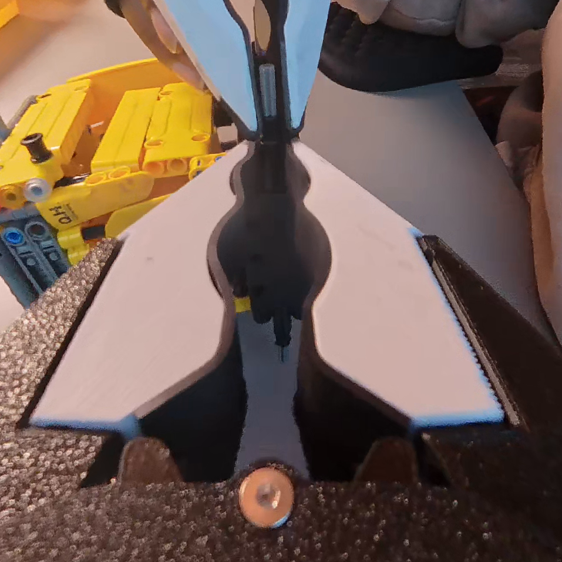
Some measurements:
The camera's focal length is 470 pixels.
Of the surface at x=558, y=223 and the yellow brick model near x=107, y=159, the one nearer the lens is the yellow brick model near x=107, y=159.
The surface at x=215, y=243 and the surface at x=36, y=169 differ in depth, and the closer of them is the surface at x=215, y=243.
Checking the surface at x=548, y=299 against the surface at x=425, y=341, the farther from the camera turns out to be the surface at x=548, y=299.
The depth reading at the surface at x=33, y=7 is thirty-nine centimetres.
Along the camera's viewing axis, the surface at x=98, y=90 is nineteen centimetres out.
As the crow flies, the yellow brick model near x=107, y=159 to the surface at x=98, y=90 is six centimetres.
